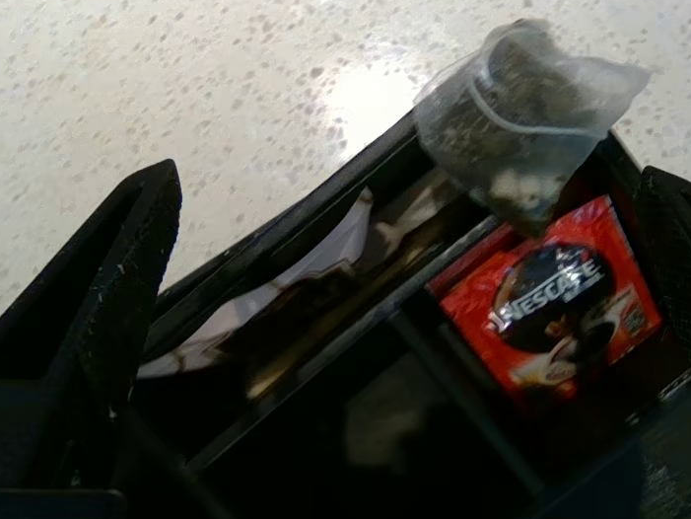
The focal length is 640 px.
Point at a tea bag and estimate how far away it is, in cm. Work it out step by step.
Pixel: (528, 114)
Endpoints: (462, 188), (561, 50)
Span in the image = √((561 − 462)² + (188 − 50)²) = 170 px
Real span ≈ 4.3 cm
Distance = focal length × real span / span in the image = 640 × 4.3 / 170 = 16.2 cm
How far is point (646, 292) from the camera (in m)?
0.224
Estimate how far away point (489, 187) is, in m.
0.174
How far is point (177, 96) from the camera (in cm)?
29.1
